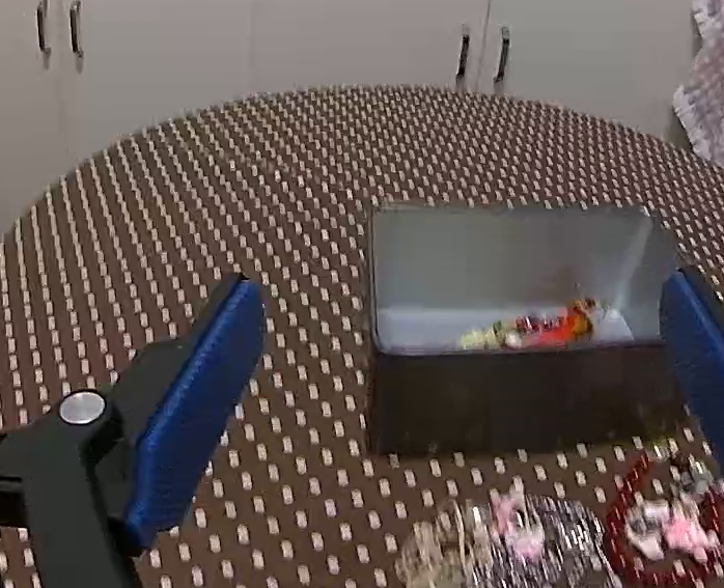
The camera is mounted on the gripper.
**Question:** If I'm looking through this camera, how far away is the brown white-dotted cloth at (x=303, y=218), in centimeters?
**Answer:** 39.3 cm

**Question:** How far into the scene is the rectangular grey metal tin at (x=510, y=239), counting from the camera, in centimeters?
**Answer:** 30.3 cm

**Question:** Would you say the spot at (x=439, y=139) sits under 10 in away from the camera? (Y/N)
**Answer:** N

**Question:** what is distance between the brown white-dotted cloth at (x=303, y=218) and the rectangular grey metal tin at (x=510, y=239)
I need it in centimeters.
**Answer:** 14.2 cm

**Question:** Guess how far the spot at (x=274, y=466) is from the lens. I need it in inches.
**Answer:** 10.1 in

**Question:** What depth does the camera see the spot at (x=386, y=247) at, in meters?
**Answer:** 0.303 m

